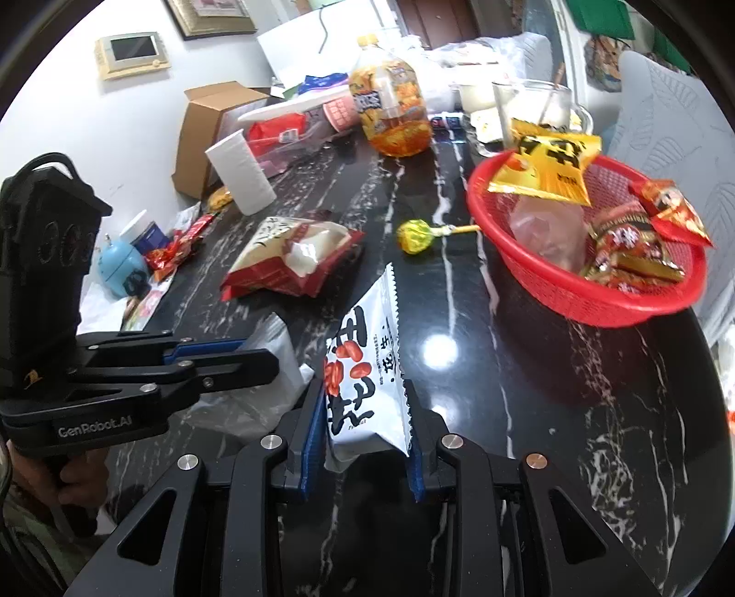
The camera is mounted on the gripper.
<question>Which one's further back, the spot at (296, 205) or the spot at (180, 312)?</question>
<answer>spot at (296, 205)</answer>
<question>Judging from the image, how far is the spot at (225, 412) from the spot at (548, 112) in meters? Round it. Just the number.</question>
<answer>0.34</answer>
<question>Work out how much farther the spot at (548, 112) lies from the camera than the spot at (539, 211) does. Use meters. Round it. Just the number.</question>
<answer>0.02</answer>
<question>What's the camera's distance to the spot at (225, 412) in meters? Round it. Just the number.</question>
<answer>0.13</answer>
<question>How far is the spot at (226, 260) from me, looking through this camera in meters? Round it. Just the number.</question>
<answer>0.33</answer>
